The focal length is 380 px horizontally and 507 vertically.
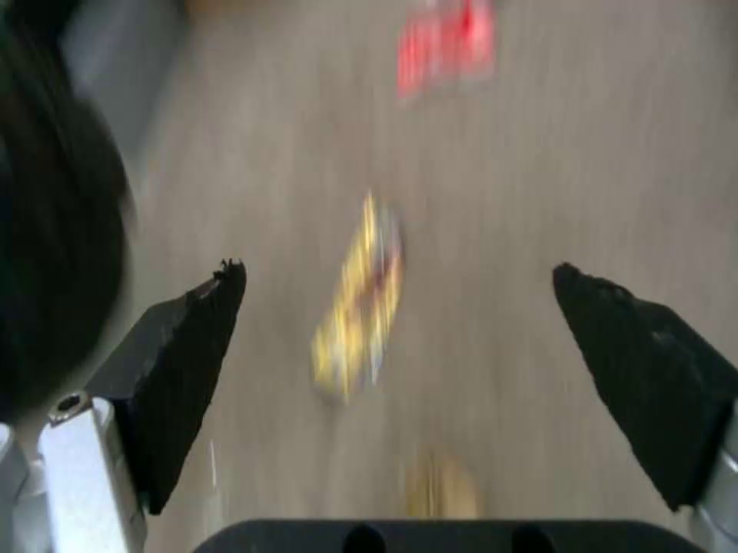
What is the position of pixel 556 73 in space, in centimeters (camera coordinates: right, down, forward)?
(28.7, -23.6, 57.0)

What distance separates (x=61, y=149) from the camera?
0.789ft

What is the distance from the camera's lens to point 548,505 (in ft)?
1.171

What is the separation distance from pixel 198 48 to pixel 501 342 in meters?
1.113

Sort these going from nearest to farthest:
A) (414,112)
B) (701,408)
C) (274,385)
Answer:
(701,408) → (274,385) → (414,112)

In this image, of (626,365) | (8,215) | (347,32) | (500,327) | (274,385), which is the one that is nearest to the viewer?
(626,365)

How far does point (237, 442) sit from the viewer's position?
1.686 feet

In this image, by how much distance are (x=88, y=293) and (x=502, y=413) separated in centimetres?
38.6

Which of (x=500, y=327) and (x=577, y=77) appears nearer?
(x=500, y=327)

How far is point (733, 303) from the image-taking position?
0.367 meters

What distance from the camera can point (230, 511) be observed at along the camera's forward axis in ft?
1.558

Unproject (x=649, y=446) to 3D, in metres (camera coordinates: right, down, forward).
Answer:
(0.064, 0.029, 0.085)

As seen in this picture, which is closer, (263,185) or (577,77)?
(577,77)

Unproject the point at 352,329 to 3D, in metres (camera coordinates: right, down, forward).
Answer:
(-0.023, 0.052, 0.507)

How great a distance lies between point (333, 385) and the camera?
49.2 cm

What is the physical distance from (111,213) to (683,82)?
0.653 m

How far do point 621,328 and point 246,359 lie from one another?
0.545 m

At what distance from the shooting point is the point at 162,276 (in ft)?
2.407

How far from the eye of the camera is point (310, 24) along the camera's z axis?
93.3cm

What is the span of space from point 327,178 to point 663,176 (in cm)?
48.3

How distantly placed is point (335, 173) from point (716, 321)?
1.738ft

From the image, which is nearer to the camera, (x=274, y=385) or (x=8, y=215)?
(x=8, y=215)

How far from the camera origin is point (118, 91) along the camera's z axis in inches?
33.66
